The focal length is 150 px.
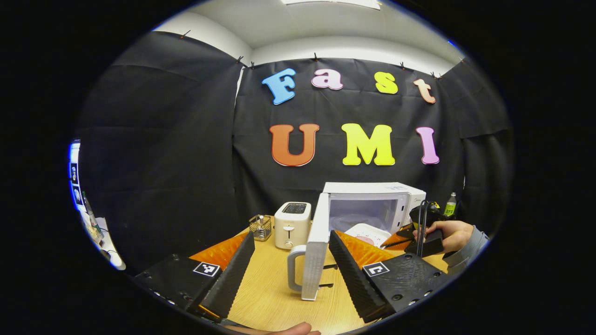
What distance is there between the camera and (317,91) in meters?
0.880

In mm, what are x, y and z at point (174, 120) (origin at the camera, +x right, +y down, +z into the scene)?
(-638, -293, 544)

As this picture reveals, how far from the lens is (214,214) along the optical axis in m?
0.756

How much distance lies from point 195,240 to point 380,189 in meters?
0.985

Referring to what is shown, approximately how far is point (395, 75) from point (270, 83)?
3.252ft

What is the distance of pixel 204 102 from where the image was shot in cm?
68.4

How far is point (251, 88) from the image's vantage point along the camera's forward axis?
93.0 cm

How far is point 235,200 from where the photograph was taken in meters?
0.905

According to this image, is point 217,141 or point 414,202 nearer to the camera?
point 414,202

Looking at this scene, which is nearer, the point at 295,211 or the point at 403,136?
the point at 295,211

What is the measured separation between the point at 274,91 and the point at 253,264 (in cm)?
111.3

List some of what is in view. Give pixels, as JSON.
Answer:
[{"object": "thin black cable", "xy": [421, 223]}, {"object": "grey knit sleeve", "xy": [470, 246]}]

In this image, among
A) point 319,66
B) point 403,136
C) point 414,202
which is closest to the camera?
point 414,202

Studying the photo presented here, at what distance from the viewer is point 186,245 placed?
55.6 centimetres

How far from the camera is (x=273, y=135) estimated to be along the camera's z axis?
2.975 ft

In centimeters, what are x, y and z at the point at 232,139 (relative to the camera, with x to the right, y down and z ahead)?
(-42.7, -22.8, 91.1)

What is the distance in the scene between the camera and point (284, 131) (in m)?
0.903

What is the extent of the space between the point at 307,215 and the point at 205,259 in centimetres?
43.4
